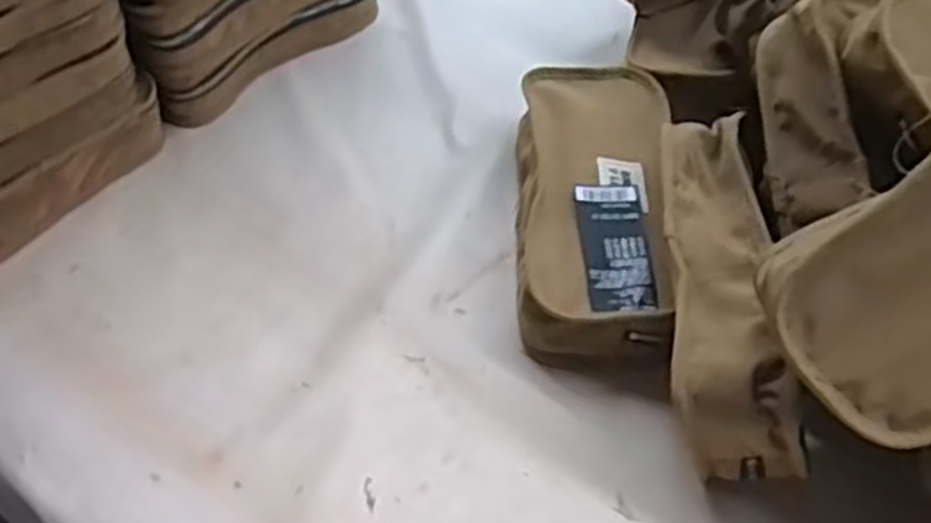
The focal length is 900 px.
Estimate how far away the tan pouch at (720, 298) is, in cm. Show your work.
Opposite edges: (697, 123), (737, 479)
Real size ≈ 18.0 cm
Apparent size = √((737 − 697)² + (479 − 123)²) = 358 px
Depth = focal length × real size / apparent size = 900 × 18.0 / 358 = 45.3 cm
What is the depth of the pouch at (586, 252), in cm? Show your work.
Opposite edges: (609, 66), (609, 383)
Real size ≈ 18.2 cm
Apparent size = 383 − 66 = 317 px
Depth = focal length × real size / apparent size = 900 × 18.2 / 317 = 51.7 cm
